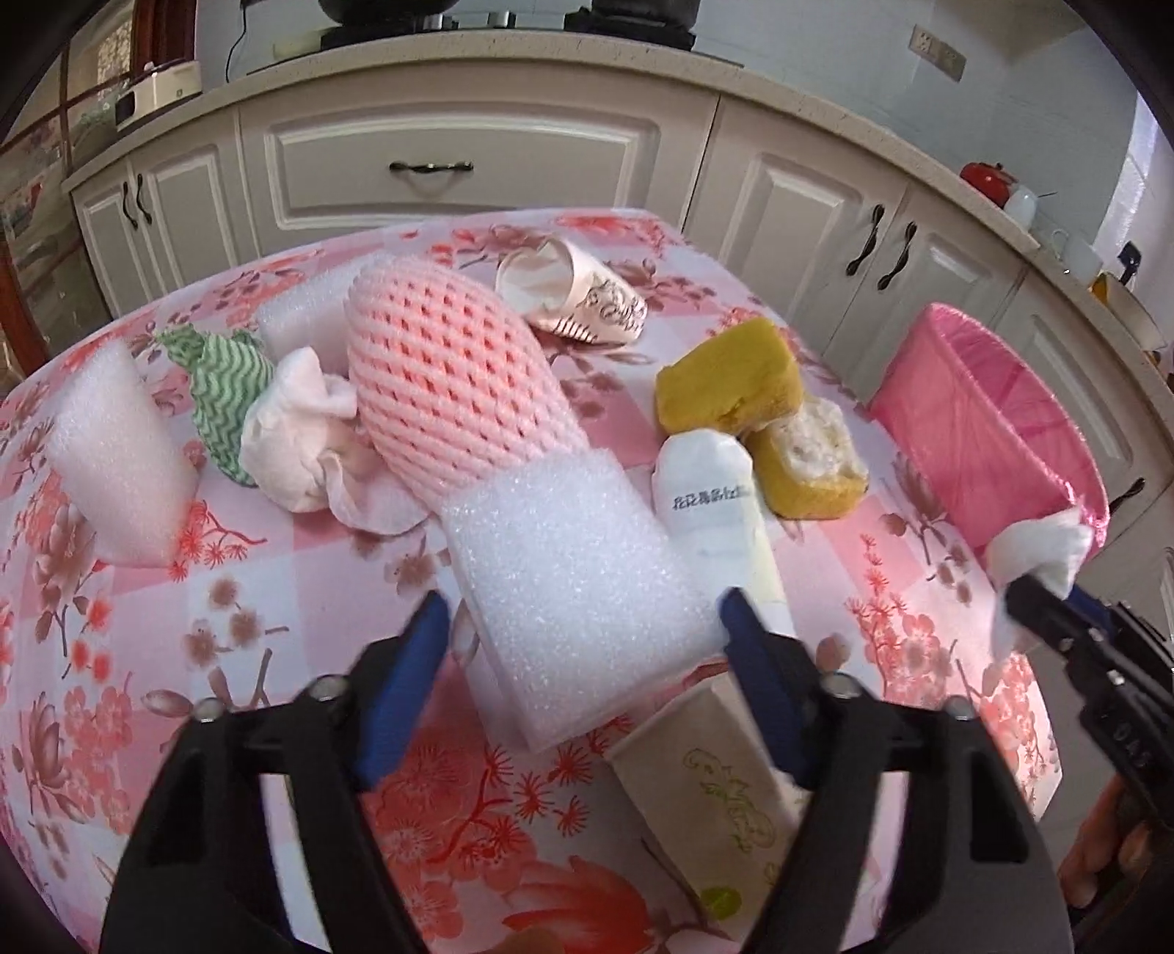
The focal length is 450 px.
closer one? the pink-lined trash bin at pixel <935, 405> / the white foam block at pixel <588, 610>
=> the white foam block
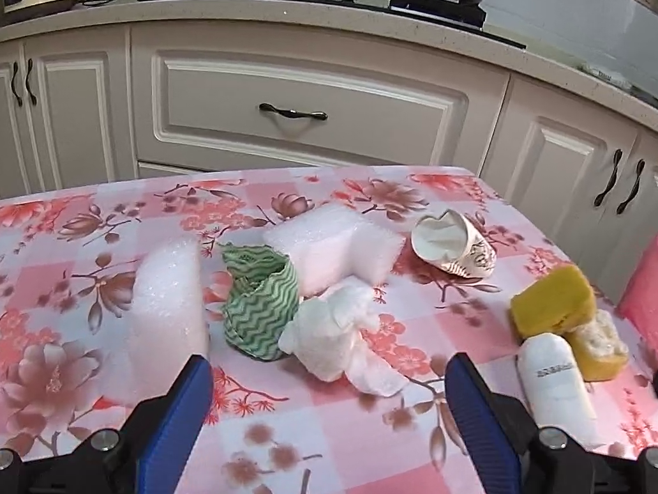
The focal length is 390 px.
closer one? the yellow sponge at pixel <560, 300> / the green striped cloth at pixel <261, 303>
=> the green striped cloth
